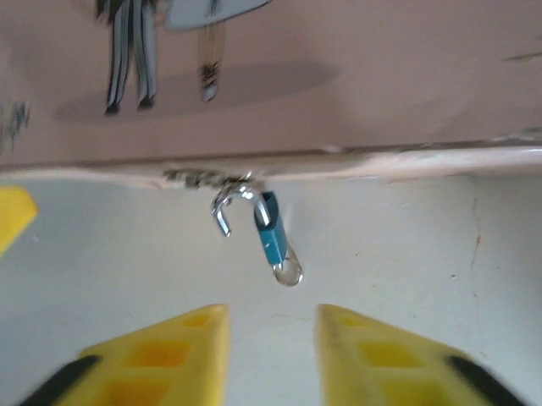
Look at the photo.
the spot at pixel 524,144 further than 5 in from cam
no
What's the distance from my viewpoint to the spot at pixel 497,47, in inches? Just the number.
2.7
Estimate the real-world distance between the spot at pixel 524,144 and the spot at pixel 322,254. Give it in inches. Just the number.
4.4
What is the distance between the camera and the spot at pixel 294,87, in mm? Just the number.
85
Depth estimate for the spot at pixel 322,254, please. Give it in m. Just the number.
0.169
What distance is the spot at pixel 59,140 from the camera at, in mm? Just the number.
124
